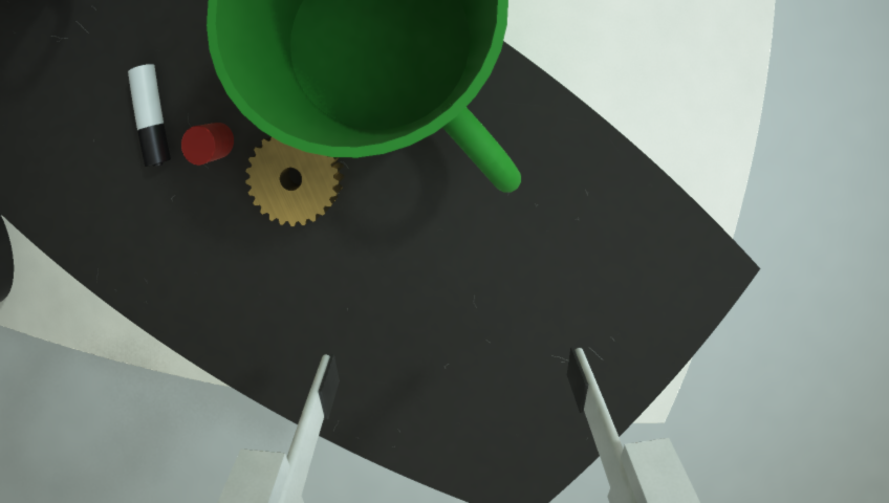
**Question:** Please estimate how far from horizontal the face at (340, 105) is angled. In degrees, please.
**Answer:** 0 degrees

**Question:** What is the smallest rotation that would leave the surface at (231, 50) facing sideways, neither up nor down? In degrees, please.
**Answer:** 0 degrees

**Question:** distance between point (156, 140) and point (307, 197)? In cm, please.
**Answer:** 8 centimeters

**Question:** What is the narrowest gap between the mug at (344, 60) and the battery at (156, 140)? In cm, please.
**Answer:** 7 centimeters

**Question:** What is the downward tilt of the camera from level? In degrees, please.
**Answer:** 71 degrees

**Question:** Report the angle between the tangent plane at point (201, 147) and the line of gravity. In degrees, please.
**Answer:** 90 degrees

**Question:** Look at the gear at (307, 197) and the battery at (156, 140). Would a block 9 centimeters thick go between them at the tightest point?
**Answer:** no

